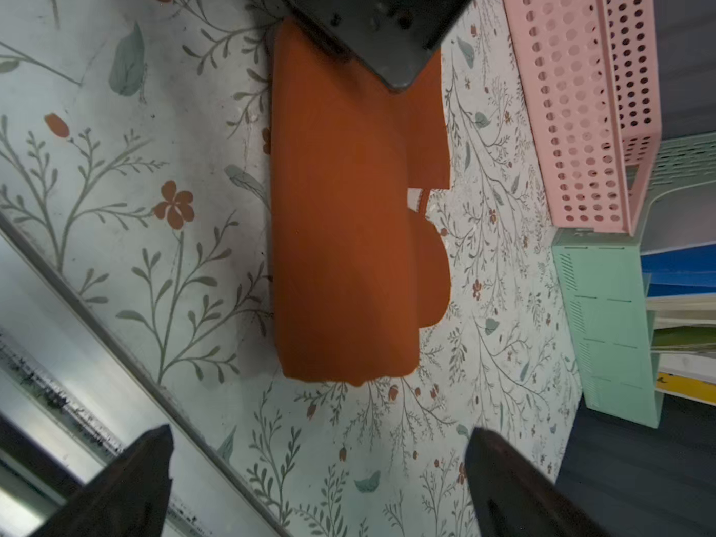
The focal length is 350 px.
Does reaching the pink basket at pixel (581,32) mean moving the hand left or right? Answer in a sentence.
Horizontally, the pink basket is offset from the gripper to the right.

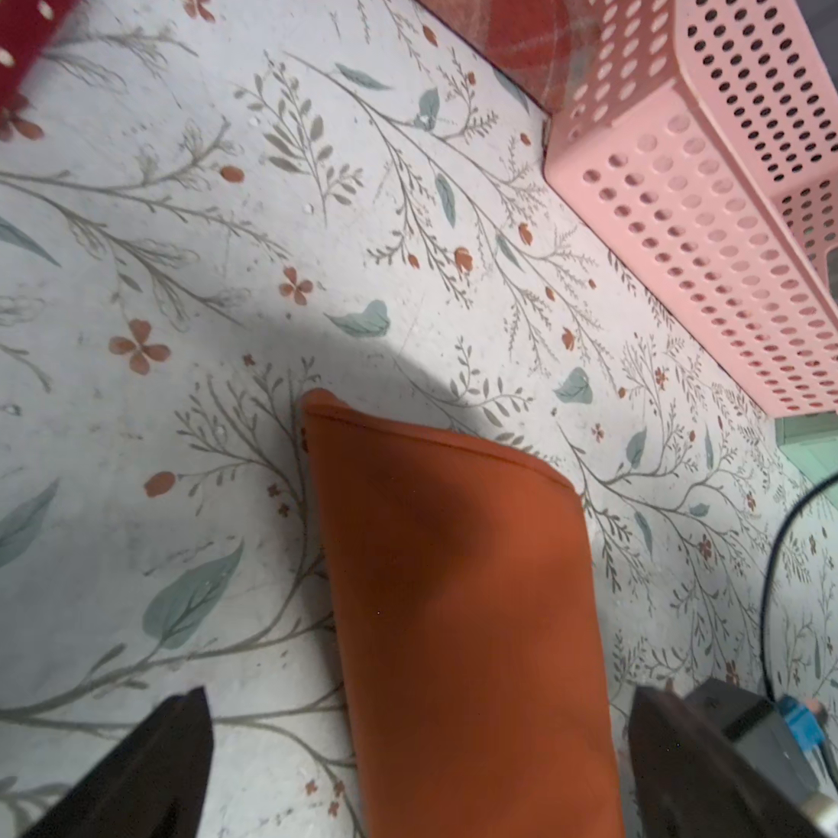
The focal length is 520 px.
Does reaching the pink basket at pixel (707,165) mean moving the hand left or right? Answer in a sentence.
Horizontally, the pink basket is offset from the gripper to the right.

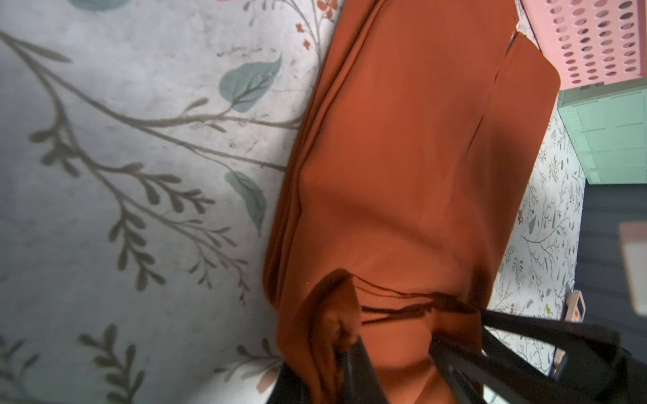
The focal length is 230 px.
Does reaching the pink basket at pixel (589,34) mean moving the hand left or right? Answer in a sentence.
Horizontally, the pink basket is offset from the gripper to the right.

